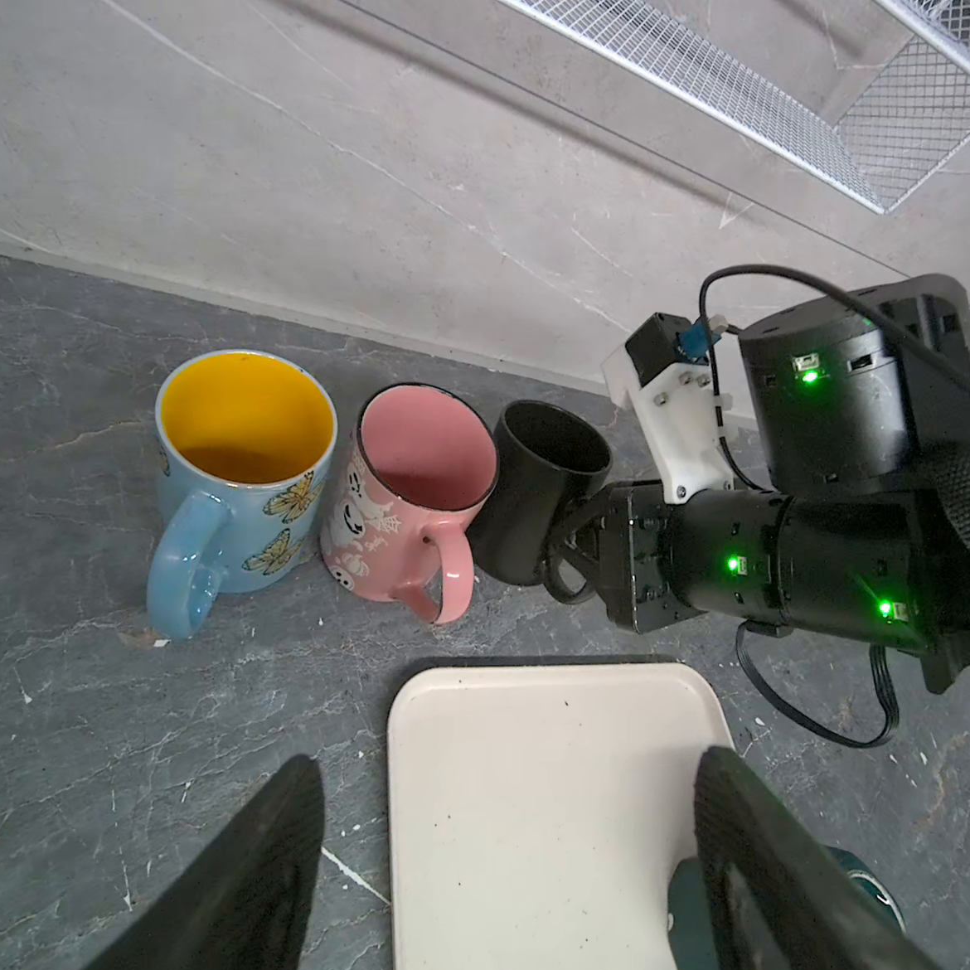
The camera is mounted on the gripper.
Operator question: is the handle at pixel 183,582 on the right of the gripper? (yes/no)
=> No.
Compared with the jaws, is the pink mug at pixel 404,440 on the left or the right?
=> left
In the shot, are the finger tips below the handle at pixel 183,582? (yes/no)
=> Yes.
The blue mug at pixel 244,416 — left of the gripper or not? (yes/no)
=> Yes.
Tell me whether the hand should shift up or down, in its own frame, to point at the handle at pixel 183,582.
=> down
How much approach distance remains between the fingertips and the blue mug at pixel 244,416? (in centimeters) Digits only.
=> 24.5
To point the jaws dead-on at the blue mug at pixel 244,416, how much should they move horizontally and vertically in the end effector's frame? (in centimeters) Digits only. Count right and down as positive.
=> (-15.3, 3.1)
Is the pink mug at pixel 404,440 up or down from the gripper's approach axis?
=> down
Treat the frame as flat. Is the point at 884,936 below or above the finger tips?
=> Below.
